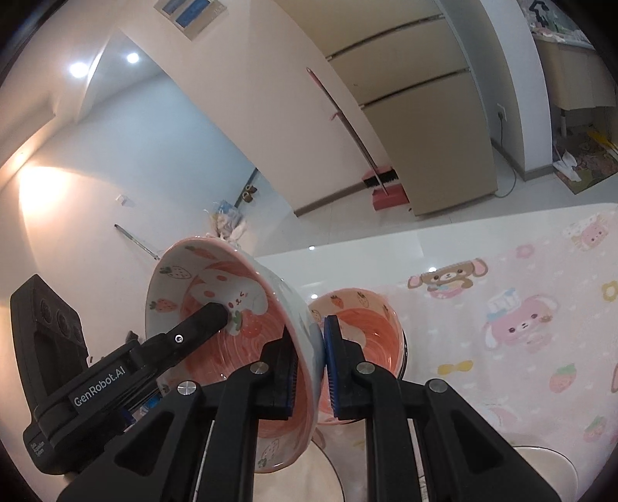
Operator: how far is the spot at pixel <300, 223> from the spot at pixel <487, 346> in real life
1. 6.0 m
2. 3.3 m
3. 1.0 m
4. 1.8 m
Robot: 4
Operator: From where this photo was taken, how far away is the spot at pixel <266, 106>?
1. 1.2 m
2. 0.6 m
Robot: 1
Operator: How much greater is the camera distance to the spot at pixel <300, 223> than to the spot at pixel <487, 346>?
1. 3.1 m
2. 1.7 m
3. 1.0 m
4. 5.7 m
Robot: 2
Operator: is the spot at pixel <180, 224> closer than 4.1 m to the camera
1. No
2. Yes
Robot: 2
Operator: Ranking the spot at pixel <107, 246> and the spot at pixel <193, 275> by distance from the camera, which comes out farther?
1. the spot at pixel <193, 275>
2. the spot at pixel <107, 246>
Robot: 2
